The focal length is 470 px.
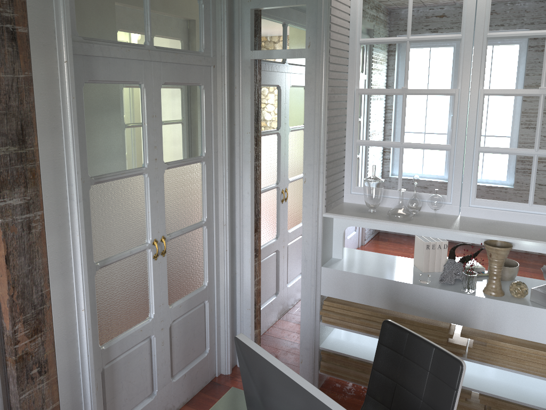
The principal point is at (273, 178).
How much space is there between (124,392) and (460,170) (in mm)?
2250

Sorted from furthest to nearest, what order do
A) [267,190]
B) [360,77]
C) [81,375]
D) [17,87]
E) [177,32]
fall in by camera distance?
1. [267,190]
2. [360,77]
3. [177,32]
4. [81,375]
5. [17,87]

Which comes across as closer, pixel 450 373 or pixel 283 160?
pixel 450 373

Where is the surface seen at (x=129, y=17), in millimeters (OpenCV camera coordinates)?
(-697, -778, 2289)

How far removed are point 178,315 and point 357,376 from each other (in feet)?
3.89

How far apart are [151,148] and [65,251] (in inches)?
27.9

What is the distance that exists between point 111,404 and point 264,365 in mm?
1516

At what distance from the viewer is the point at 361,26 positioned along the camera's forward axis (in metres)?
2.97

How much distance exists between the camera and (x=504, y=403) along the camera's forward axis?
8.43 ft

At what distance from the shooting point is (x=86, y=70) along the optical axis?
6.81 ft

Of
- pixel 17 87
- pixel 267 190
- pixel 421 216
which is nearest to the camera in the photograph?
pixel 17 87

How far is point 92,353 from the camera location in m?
2.16

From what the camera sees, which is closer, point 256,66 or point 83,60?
point 83,60

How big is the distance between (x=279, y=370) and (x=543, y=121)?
215 centimetres

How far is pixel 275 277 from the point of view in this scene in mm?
3968

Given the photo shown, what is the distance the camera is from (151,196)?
252 centimetres

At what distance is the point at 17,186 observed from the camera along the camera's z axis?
5.87 ft

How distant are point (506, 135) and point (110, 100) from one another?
2.14 metres

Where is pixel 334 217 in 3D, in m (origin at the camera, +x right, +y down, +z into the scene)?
(0.37, 0.23, 2.87)

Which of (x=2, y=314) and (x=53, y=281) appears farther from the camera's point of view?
(x=53, y=281)

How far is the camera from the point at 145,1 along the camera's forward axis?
2.37m

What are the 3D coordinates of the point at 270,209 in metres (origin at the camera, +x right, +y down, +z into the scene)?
(-0.02, 0.24, 3.78)

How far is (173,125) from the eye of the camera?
8.69ft
